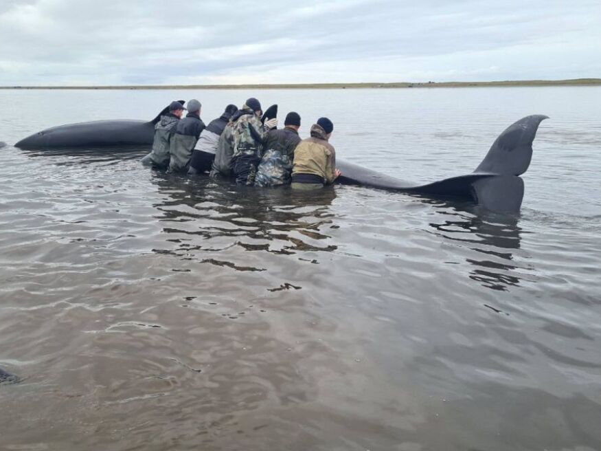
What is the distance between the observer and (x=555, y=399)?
458 centimetres

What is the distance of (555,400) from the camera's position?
4.56 metres

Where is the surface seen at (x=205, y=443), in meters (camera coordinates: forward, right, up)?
(3.83, -0.69, -1.59)

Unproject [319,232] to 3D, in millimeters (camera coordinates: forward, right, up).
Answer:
(9602, 338, -117)

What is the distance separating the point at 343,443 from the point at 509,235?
666 centimetres

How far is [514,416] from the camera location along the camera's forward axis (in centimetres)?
431

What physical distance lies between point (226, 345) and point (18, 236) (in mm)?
5396

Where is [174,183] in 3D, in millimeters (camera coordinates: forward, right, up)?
(14273, -3424, 1151)

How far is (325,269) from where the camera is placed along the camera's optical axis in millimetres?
7605

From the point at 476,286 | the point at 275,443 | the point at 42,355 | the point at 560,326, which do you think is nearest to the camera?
the point at 275,443

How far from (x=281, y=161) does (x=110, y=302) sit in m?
8.10

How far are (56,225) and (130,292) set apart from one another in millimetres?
3902

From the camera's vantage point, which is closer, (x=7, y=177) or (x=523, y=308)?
(x=523, y=308)

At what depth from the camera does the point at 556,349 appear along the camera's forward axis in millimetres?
5434

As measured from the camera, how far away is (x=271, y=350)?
5.27 m

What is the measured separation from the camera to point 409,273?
7.52 metres

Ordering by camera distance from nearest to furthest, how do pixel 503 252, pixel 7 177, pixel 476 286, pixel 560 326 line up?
pixel 560 326
pixel 476 286
pixel 503 252
pixel 7 177

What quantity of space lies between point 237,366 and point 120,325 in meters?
1.56

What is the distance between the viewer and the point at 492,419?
4.27 metres

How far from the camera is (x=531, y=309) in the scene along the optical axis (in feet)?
21.0

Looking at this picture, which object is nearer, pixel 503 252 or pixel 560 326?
pixel 560 326

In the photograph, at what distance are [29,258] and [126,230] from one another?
1.97 metres

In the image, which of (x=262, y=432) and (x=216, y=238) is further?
(x=216, y=238)
